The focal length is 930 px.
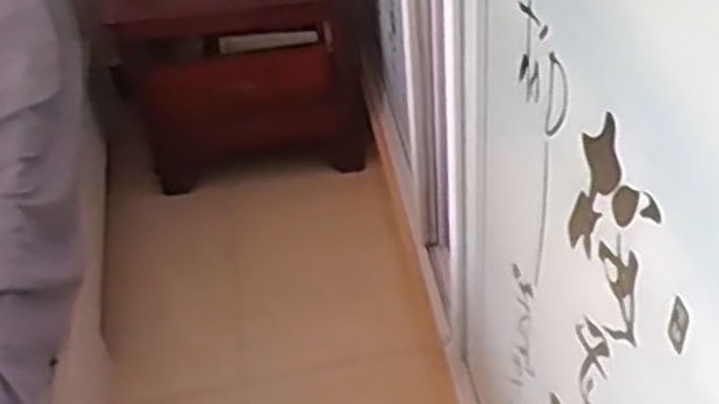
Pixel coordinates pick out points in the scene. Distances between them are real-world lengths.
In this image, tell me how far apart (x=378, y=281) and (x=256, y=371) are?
265 millimetres

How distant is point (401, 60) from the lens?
154.0 cm

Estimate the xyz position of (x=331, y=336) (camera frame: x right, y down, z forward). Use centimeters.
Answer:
(-4.7, 23.6, 164.6)

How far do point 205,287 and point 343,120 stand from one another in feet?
1.32

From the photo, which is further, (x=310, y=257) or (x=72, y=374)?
(x=310, y=257)

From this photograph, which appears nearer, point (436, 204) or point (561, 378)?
point (561, 378)

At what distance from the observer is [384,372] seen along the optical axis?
62.57 inches

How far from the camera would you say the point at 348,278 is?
5.633 ft

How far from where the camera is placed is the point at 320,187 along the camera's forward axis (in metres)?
1.83

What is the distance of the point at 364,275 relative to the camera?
170.9 cm

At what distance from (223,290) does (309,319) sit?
0.534 feet

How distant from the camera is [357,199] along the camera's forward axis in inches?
70.97

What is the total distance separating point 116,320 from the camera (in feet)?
5.34

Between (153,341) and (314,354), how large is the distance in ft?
0.89

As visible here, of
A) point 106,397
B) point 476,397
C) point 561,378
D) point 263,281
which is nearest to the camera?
point 561,378

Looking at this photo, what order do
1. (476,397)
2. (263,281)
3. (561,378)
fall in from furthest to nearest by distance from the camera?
(263,281) > (476,397) > (561,378)

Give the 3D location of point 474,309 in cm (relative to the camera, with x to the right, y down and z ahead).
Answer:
(16.5, 15.4, 132.3)

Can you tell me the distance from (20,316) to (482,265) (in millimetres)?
597

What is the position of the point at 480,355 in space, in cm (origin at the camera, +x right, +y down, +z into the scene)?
(17.6, 22.4, 134.7)

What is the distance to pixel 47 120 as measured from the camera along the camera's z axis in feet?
4.59

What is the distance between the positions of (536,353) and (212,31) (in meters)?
0.93

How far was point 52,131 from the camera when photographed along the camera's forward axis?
1.39m
